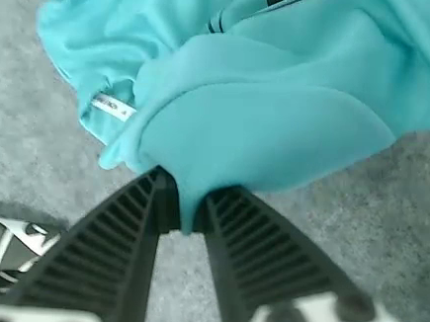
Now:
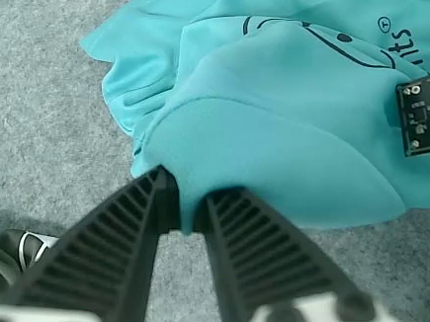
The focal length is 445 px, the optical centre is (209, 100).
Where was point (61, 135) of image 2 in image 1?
[19, 106]
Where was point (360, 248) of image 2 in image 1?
[353, 224]
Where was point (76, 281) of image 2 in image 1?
on the gripper
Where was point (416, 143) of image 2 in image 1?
moved
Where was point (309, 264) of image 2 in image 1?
on the gripper
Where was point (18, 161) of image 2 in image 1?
out of view
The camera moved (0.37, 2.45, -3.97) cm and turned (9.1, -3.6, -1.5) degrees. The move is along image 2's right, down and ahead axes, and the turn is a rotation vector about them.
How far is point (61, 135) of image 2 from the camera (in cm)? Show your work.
Same point in image 1: (19, 106)
Lens distortion: small
Without the rotation = (19, 106) rotated by (-9.1, 3.6, 1.5) degrees = (48, 172)
Parallax in y = 172 - 135 = 37 px
Pixels from centre = 172 - 100 = 72 px
Depth = (focal length * move down - pixels from centre * move ahead) / parallax = (445 * 2.45 - 72 * (-3.97)) / 37 = (1090.25 - (-285.84)) / 37 = 1376.09 / 37 = 37.2 cm
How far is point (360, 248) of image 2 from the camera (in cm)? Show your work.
Same point in image 1: (353, 224)
Lens distortion: small
Without the rotation = (353, 224) rotated by (-9.1, 3.6, 1.5) degrees = (390, 313)
Parallax in y = 313 - 248 = 65 px
Pixels from centre = 313 - 100 = 213 px
Depth = (focal length * move down - pixels from centre * move ahead) / parallax = (445 * 2.45 - 213 * (-3.97)) / 65 = (1090.25 - (-845.61)) / 65 = 1935.86 / 65 = 29.8 cm
